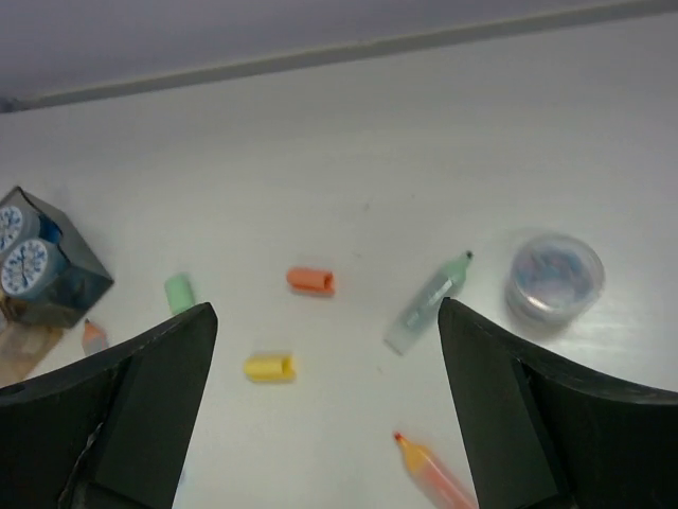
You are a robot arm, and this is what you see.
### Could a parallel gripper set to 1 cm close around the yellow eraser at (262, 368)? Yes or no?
No

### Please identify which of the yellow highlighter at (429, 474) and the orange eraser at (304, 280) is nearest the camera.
The closer one is the yellow highlighter.

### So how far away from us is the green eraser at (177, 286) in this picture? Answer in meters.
Roughly 0.422 m from the viewpoint.

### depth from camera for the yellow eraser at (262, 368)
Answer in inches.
About 14.3 in.

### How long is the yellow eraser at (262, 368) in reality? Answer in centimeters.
I'd put the yellow eraser at (262, 368) at 4.3 cm.

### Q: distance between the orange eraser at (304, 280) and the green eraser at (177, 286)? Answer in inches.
The distance is about 5.5 in.

